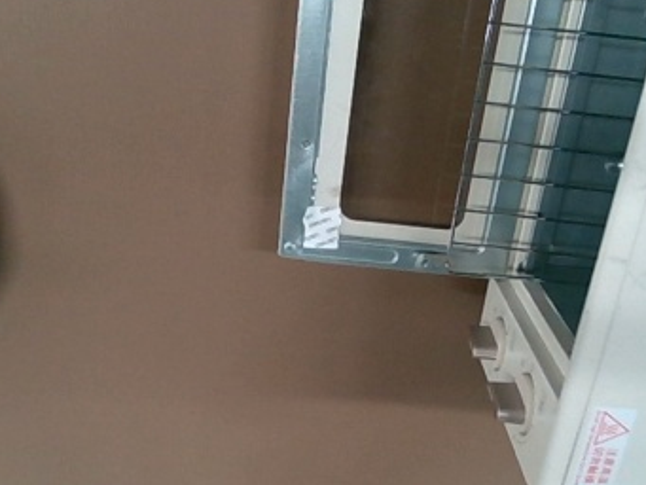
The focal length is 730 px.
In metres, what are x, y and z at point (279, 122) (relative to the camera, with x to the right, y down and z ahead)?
(-0.032, -0.086, 0.530)

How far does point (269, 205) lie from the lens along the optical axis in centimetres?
55.2

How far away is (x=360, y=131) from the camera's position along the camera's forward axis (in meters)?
0.534

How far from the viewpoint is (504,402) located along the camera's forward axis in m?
0.432

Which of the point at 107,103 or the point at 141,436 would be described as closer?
the point at 107,103

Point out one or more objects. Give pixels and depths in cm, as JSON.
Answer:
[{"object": "red-marked sticker", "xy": [605, 448], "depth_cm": 38.2}, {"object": "flat door", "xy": [323, 48], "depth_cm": 47.8}]

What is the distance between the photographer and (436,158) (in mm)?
543

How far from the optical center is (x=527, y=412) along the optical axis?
420 millimetres

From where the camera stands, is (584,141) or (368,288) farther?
(368,288)

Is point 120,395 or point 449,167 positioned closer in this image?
point 449,167

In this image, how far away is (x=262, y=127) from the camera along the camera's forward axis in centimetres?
53.1

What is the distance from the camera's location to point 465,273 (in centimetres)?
52.6

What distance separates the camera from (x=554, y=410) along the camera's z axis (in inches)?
15.10

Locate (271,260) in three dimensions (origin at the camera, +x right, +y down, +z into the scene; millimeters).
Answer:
(-40, 14, 568)

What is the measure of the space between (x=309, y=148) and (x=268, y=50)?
7.6 centimetres

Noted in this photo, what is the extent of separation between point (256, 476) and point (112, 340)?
179mm

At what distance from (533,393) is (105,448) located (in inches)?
15.25

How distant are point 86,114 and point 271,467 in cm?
33.7
